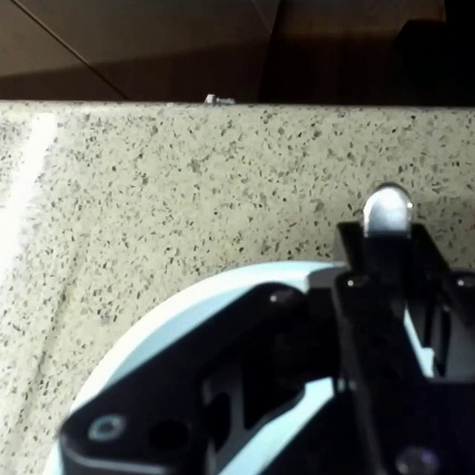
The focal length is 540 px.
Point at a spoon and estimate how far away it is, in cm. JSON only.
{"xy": [388, 212], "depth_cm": 15.7}
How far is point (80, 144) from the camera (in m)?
0.351
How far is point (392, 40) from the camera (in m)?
1.280
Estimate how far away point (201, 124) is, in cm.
32.7
